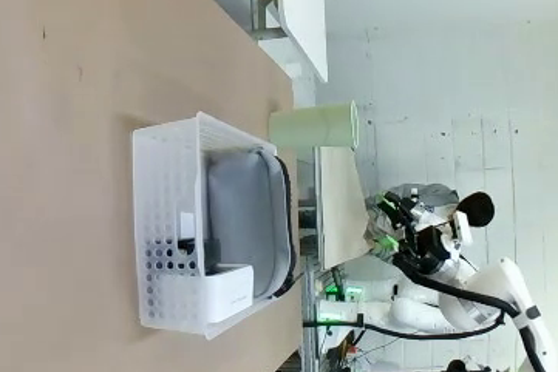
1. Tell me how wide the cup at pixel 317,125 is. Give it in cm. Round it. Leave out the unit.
8
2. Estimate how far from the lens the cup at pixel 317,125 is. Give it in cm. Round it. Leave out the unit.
99
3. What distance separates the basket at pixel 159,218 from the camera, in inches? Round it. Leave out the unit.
21
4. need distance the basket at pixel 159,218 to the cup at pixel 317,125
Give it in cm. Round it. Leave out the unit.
53
